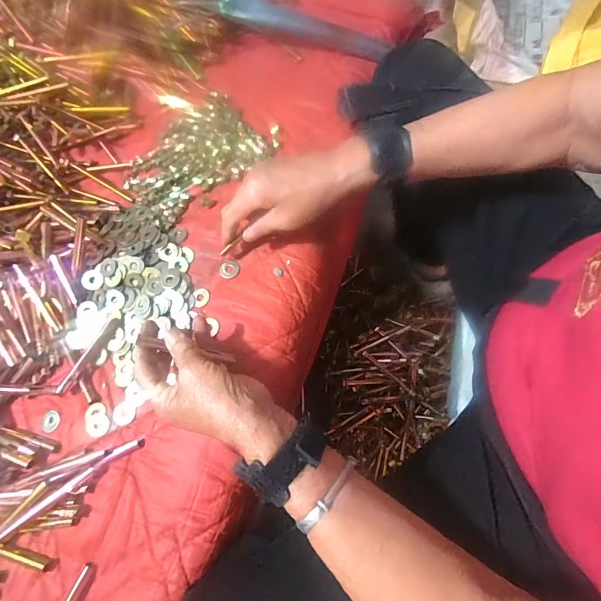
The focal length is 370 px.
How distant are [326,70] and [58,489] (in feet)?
1.872

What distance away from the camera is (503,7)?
110.5 centimetres

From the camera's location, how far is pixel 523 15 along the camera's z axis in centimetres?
109.2

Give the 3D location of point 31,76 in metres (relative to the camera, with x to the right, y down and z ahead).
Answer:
(-0.376, -0.313, 0.523)

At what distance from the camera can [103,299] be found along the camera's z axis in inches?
16.35

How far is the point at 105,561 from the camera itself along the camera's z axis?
0.331m

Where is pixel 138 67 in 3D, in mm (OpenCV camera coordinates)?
(-232, -334, 539)

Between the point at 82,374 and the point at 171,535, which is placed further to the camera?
the point at 82,374

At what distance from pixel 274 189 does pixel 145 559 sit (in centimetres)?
34.7

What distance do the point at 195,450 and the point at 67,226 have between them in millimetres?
307

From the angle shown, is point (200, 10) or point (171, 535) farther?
point (200, 10)

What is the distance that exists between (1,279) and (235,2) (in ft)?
1.460

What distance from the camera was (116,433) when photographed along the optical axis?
37.0 centimetres

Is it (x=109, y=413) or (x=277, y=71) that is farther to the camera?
(x=277, y=71)

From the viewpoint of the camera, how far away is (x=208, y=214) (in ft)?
1.489

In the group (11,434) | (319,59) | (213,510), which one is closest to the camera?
(213,510)

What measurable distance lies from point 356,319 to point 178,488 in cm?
43.9

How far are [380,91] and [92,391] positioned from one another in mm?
403

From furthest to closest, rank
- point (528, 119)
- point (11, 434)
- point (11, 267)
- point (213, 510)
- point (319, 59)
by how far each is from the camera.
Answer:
point (319, 59)
point (11, 267)
point (11, 434)
point (213, 510)
point (528, 119)

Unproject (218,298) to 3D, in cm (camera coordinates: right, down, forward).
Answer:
(-9.0, -0.2, 41.1)

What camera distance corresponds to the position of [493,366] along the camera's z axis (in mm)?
365

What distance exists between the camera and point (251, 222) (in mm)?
382

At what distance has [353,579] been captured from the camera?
0.816 ft
